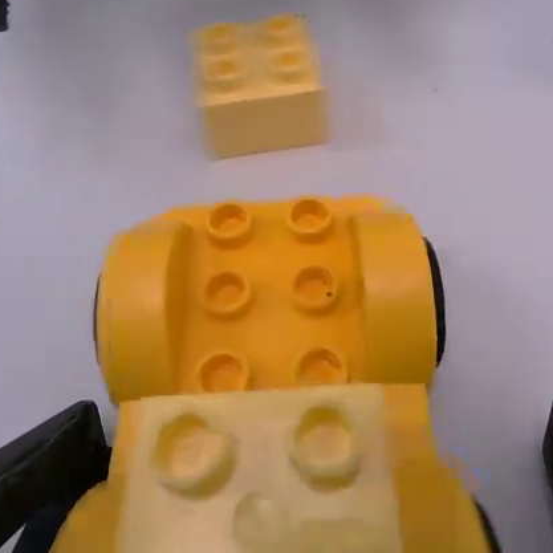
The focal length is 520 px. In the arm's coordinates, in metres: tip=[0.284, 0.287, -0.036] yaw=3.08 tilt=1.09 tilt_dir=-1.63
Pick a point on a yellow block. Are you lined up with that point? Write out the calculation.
Yellow block: at (304, 291)
Spot straight below the gripper: (326, 431)
Gap right in the image ≈ -0.004 m
Gap up in the image ≈ 0.021 m
Image right, in the arm's axes = (cos(yaw), sin(yaw)) = (cos(3.08), sin(3.08)) = (-0.998, 0.062)
Image up, in the arm's axes = (-sin(yaw), cos(yaw)) = (-0.062, -0.998)
Move = gap right × image right + gap up × image up = -0.004 × (-0.998, 0.062) + 0.021 × (-0.062, -0.998) = (0.003, -0.021) m
Goal = tip + move = (0.284, 0.287) + (0.003, -0.021) = (0.287, 0.266) m
Length of the move = √(0.003² + (-0.021)²) = 0.021 m
Lined up (within 0.02 m)? 0.021 ≥ 0.02, so no
